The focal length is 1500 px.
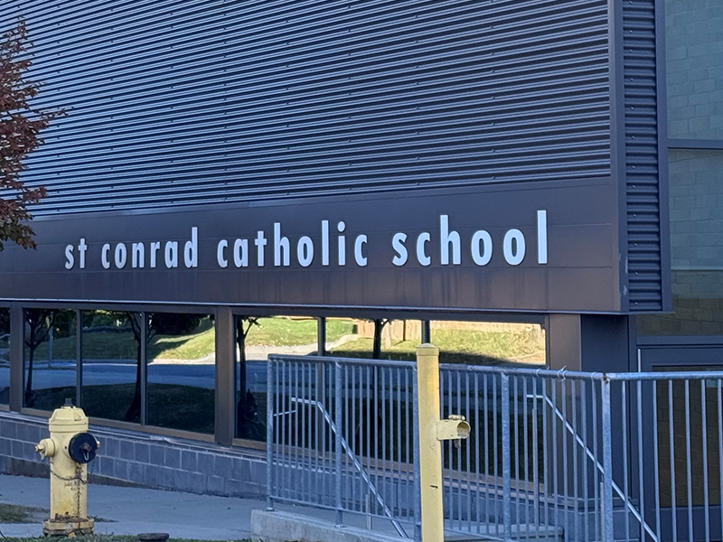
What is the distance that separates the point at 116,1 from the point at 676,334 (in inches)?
307

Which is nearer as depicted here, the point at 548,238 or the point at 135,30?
the point at 548,238

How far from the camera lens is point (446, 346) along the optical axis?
12.2 metres

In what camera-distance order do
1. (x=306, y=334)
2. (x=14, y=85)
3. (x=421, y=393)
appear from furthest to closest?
(x=14, y=85) > (x=306, y=334) > (x=421, y=393)

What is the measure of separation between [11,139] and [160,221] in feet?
6.26

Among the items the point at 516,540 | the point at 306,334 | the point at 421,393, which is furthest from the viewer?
the point at 306,334

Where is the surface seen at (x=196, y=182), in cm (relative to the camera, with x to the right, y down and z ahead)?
(-162, -87, 1469)

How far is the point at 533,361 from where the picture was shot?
11.3 m

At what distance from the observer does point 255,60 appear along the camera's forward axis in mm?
14152

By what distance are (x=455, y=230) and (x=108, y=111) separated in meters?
5.72

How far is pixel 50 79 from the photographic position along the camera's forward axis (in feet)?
55.9

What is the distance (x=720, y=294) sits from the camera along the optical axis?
11.3 meters

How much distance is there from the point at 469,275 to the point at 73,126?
6.65m

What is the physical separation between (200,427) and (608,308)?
5678 millimetres

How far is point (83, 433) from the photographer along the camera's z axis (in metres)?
9.98

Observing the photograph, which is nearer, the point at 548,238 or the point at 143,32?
the point at 548,238

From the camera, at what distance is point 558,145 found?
431 inches

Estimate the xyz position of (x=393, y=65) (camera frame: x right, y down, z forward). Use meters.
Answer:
(0.26, -1.72, 12.59)

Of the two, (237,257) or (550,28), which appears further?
(237,257)

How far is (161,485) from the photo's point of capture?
49.7 ft

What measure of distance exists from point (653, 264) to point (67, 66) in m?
8.44

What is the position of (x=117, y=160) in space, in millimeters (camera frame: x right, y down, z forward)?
(-2580, -1174, 15811)

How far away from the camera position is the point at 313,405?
973 centimetres
